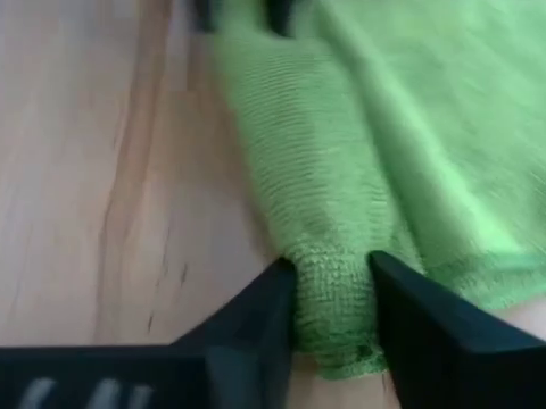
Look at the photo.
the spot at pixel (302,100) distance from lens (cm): 12.6
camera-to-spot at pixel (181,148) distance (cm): 12.5
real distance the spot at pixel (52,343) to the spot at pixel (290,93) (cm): 10.1
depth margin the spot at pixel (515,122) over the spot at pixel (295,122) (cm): 2.3
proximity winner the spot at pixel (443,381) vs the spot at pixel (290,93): spot at pixel (443,381)
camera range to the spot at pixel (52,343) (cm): 9.6
